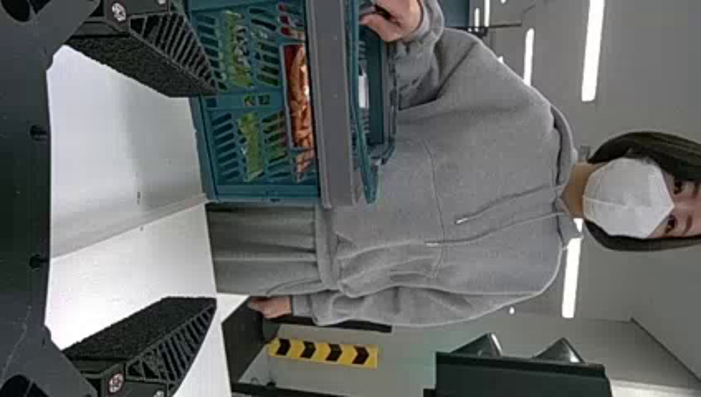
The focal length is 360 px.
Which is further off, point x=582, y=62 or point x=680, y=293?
Point x=582, y=62.
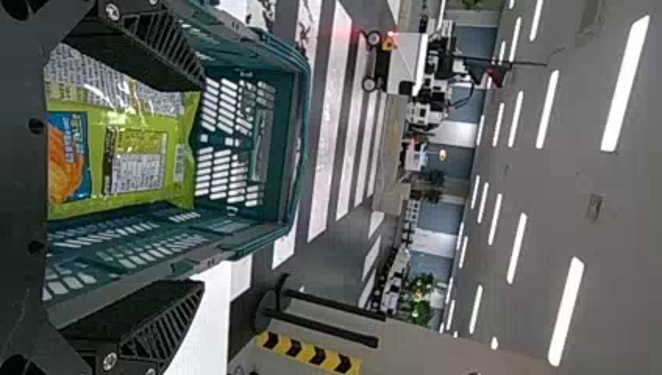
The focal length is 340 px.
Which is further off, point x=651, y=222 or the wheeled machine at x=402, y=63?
The wheeled machine at x=402, y=63.
